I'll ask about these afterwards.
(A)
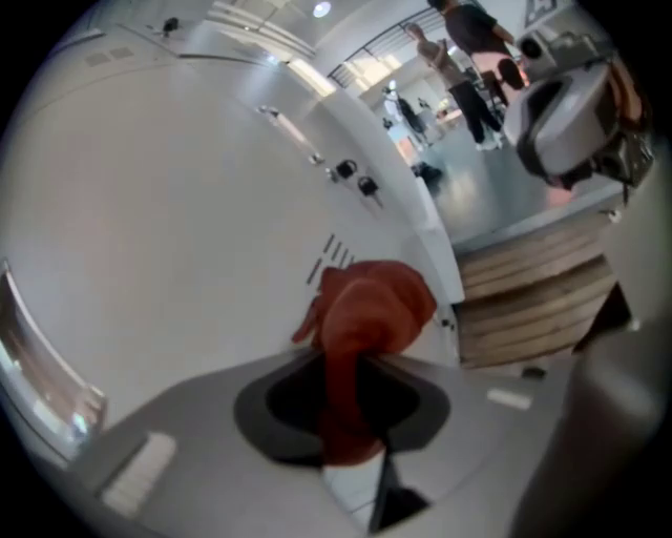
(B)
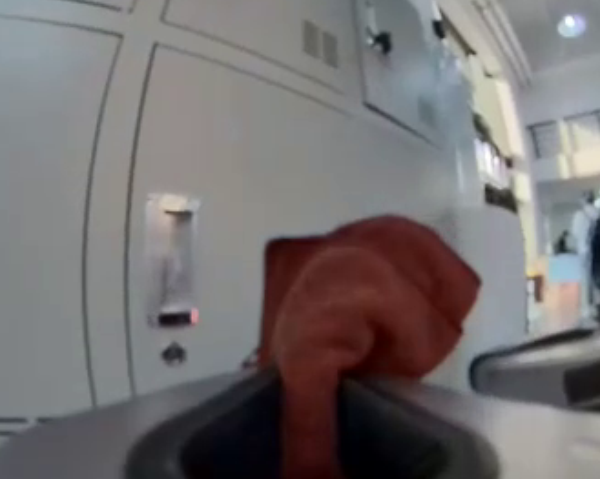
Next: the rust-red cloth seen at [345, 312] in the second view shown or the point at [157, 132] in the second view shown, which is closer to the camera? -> The rust-red cloth seen at [345, 312] in the second view shown
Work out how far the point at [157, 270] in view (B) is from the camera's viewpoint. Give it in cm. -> 20.6cm
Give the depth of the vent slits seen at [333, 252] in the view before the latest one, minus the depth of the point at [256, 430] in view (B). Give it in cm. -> 7.4cm
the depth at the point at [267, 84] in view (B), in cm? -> 28.0cm
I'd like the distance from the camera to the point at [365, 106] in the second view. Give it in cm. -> 38.6cm
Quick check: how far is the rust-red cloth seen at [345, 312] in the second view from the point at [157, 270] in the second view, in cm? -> 16.9cm
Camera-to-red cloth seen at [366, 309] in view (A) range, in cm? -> 10.2cm
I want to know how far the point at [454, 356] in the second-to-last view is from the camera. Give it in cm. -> 51.5cm
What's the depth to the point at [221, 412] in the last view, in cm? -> 6.3cm
